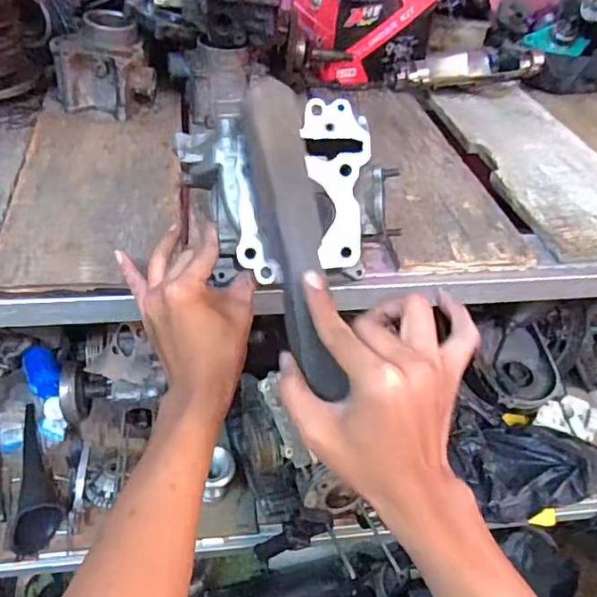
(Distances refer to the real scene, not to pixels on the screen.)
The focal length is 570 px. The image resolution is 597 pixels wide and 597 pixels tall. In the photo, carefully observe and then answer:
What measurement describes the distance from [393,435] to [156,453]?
6.63 inches

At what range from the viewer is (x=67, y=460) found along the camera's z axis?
3.075 ft

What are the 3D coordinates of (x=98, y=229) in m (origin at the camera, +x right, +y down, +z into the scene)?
(-0.192, -0.066, 0.536)

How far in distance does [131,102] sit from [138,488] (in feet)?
1.641

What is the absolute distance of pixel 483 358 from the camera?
1.083 metres

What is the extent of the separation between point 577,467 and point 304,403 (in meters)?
0.774

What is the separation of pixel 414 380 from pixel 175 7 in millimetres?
617

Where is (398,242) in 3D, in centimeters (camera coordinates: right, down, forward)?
(10.0, -5.5, 57.9)

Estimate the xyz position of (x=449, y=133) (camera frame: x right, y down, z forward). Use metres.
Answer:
(0.200, -0.219, 0.777)

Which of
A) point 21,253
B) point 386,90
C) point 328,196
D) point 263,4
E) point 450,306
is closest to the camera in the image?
point 450,306

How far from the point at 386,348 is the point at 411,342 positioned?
22 millimetres

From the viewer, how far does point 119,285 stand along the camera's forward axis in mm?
489

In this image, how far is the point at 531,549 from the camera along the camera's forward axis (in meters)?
1.181

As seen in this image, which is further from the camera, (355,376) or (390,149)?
(390,149)

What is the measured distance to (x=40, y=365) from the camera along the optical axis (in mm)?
1012

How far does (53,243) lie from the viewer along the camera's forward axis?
1.666 ft

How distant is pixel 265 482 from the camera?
920 mm

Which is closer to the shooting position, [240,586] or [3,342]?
[3,342]

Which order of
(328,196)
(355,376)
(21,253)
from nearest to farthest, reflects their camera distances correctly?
(355,376)
(328,196)
(21,253)

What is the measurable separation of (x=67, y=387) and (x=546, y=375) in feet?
2.775

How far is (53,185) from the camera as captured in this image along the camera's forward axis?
0.580m

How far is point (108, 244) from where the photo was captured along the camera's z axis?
0.523 metres

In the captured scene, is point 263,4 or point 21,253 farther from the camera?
point 263,4
